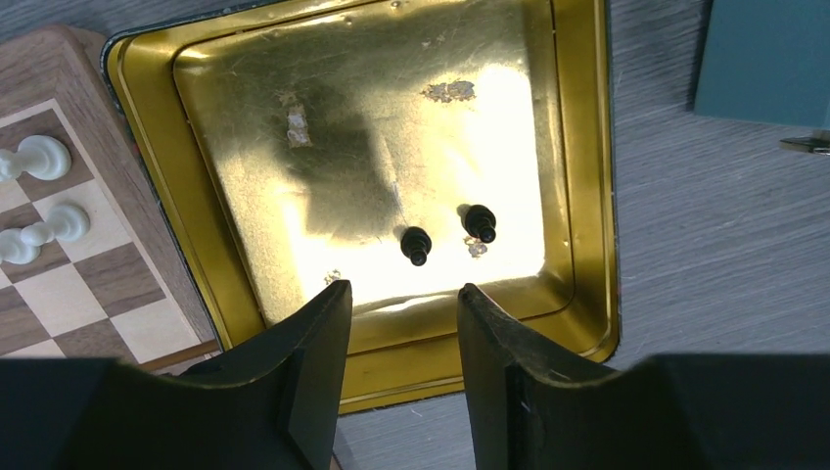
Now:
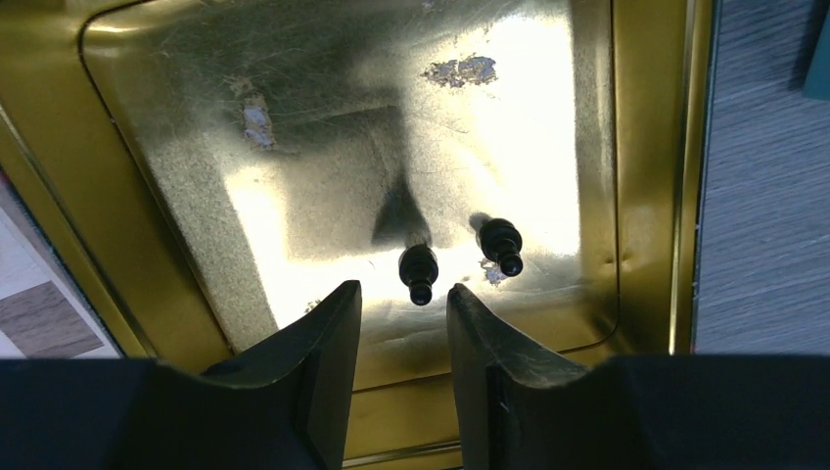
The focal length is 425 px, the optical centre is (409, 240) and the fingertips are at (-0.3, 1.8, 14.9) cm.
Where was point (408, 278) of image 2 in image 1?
[408, 249]
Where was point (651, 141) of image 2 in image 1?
[586, 141]
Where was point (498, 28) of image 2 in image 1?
[476, 61]
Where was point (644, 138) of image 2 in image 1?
[582, 140]
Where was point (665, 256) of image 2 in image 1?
[599, 241]
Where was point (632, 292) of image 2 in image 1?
[583, 267]
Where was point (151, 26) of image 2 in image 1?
[226, 54]
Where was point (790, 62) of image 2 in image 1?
[685, 90]
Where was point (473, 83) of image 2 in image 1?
[458, 100]
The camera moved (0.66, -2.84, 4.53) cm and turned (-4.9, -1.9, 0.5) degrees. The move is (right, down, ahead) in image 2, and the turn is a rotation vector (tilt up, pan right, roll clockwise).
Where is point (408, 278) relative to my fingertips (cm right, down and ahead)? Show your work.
In image 1: (408, 249)
Lens distortion: small
Without the rotation = (408, 249) rotated by (4.9, 1.9, -0.5) degrees = (422, 213)
Shift in y = 213 − 278 = -65 px
Pixels from centre = 213 − 240 = -27 px
Depth = (focal length × move down − pixels from centre × move ahead) / shift = (425 × (-2.84) − (-27) × 4.53) / (-65) = (-1207 − (-122.31)) / (-65) = -1084.69 / (-65) = 16.7 cm
Right of the camera = (x − centre x) × depth / focal length = (408 − 409) × 16.7 / 425 = 0.0 cm
Down from the camera = (y − centre y) × depth / focal length = (278 − 240) × 16.7 / 425 = 1.5 cm
From the fingertips = (right, down, depth) − fingertips = (0.0, 1.5, 16.7) − (-0.3, 1.8, 14.9) = (0.3, -0.3, 1.8) cm
Between the fingers? maybe
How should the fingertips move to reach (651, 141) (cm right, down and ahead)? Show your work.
In image 1: (586, 141)
Lens distortion: small
Without the rotation = (586, 141) rotated by (4.9, 1.9, -0.5) degrees = (606, 98)
Shift in x = 606 − 651 = -45 px
Pixels from centre = 606 − 409 = 197 px
Depth = (focal length × move right − pixels from centre × move ahead) / shift = (425 × 0.66 − 197 × 4.53) / (-45) = (280.5 − 892.41) / (-45) = -611.91 / (-45) = 13.6 cm
Right of the camera = (x − centre x) × depth / focal length = (651 − 409) × 13.6 / 425 = 7.7 cm
Down from the camera = (y − centre y) × depth / focal length = (141 − 240) × 13.6 / 425 = -3.2 cm
From the fingertips = (right, down, depth) − fingertips = (7.7, -3.2, 13.6) − (-0.3, 1.8, 14.9) = (8.0, -5.0, -1.3) cm
Between the fingers? no
